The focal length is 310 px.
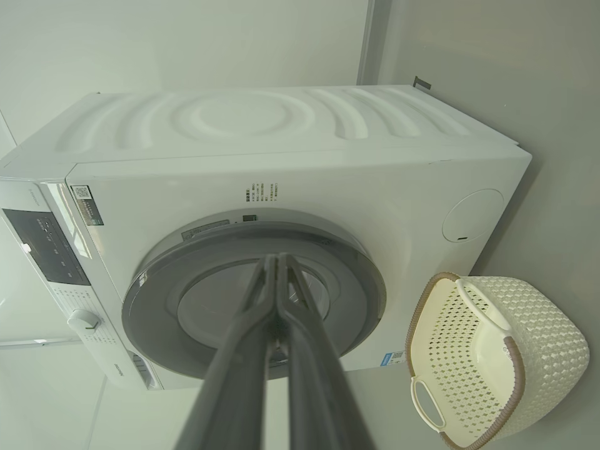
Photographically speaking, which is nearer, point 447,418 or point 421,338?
point 447,418

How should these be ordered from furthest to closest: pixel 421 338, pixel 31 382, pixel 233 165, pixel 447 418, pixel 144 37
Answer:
pixel 31 382
pixel 144 37
pixel 421 338
pixel 447 418
pixel 233 165

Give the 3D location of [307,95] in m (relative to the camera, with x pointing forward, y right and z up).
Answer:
(0.653, 0.014, 0.271)

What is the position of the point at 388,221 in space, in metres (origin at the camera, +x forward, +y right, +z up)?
(0.493, 0.137, 0.005)

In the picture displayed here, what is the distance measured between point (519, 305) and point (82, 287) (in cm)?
67.7

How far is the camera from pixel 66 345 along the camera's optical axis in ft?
4.677

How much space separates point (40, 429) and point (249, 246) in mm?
1427

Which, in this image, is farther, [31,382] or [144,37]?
[31,382]

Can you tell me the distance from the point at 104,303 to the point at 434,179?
0.575 meters

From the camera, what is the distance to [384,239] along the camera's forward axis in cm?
51.5

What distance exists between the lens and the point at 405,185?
456 millimetres

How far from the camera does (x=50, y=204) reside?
0.387 metres

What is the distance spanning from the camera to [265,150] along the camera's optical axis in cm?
43.1

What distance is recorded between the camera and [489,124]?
58.3 centimetres

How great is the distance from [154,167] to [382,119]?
0.398 metres

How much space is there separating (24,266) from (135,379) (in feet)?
2.856

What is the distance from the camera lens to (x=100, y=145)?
1.430 ft

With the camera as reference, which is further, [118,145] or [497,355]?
[497,355]

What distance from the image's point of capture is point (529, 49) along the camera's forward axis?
0.491m

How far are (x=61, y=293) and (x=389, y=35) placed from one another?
40.51 inches

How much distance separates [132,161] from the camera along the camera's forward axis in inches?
15.46

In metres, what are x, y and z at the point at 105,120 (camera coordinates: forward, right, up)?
(0.506, -0.332, 0.178)

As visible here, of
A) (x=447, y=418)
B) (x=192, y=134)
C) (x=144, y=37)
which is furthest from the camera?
(x=144, y=37)
